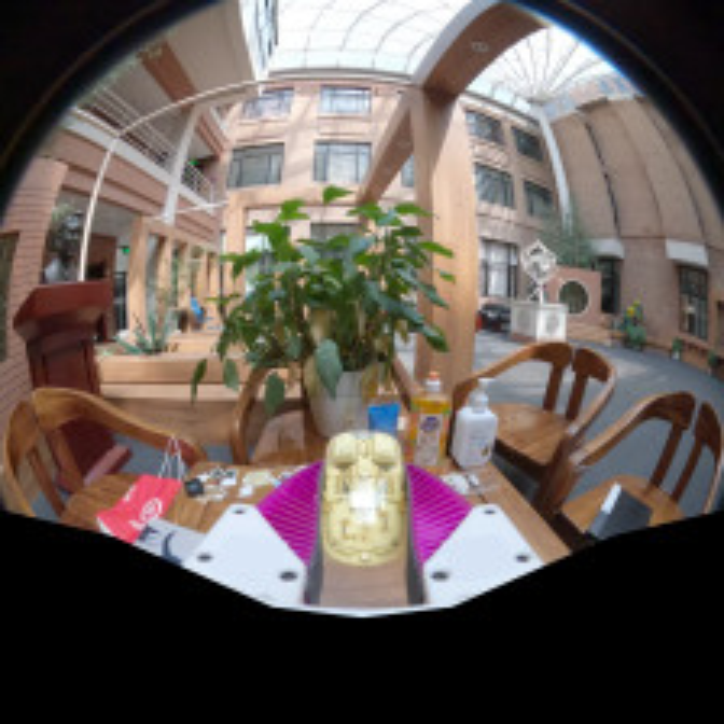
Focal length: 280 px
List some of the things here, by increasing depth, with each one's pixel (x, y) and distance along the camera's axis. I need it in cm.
- orange dish soap bottle: [431, 408], 51.5 cm
- white pump bottle: [476, 428], 54.0 cm
- wooden chair: [538, 441], 93.9 cm
- wooden chair: [289, 437], 102.2 cm
- white sculpture: [538, 260], 496.3 cm
- green potted plant: [564, 234], 613.1 cm

